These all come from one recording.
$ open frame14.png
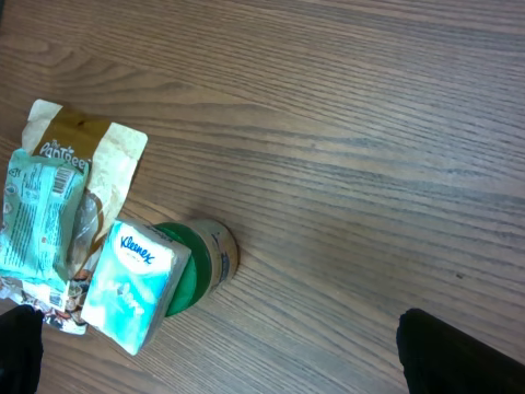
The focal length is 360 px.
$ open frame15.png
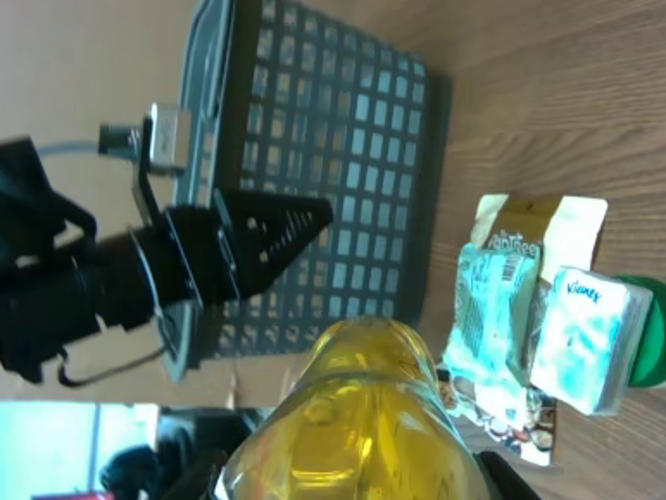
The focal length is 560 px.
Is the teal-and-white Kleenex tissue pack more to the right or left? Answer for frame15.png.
right
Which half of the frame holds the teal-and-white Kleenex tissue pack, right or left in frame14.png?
left
